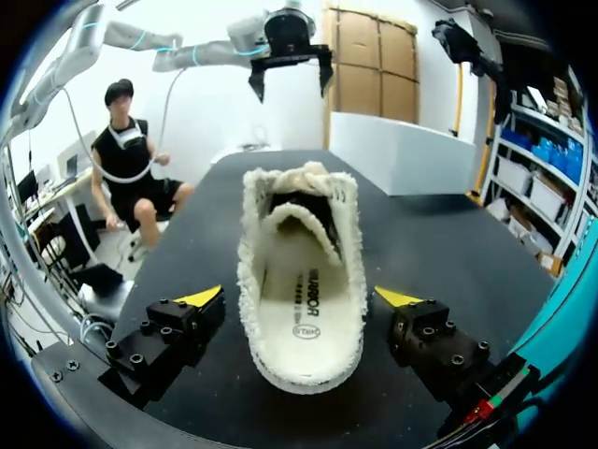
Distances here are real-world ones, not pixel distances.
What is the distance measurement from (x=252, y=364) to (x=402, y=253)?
0.648 feet

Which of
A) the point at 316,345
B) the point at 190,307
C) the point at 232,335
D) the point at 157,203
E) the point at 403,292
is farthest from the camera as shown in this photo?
the point at 157,203

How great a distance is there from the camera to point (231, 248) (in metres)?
0.222

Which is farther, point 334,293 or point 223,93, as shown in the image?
point 223,93

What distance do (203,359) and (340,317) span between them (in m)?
0.107

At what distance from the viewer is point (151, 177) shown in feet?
3.319

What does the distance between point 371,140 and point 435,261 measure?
0.291 meters

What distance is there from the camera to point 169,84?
3.321ft

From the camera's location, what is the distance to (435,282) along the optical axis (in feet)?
0.559

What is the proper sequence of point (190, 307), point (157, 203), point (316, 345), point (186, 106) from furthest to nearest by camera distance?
point (186, 106), point (157, 203), point (316, 345), point (190, 307)

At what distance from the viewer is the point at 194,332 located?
6.6 cm

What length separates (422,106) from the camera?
3.939 feet

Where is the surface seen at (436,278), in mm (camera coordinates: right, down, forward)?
(152, 63, 176)

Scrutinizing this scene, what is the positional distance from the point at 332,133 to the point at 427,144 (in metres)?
0.364

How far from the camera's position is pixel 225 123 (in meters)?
1.286

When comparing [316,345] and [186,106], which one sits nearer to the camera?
[316,345]

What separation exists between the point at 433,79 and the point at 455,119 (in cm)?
38.6

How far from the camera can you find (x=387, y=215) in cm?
29.0

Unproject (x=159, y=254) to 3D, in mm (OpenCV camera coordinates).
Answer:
(-180, 43, 205)

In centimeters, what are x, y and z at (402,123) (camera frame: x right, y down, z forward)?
(17.9, -17.1, 28.3)

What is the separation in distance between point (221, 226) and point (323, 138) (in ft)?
4.302

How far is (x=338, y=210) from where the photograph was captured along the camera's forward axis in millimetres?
154

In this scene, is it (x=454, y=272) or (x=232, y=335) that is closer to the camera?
(x=232, y=335)
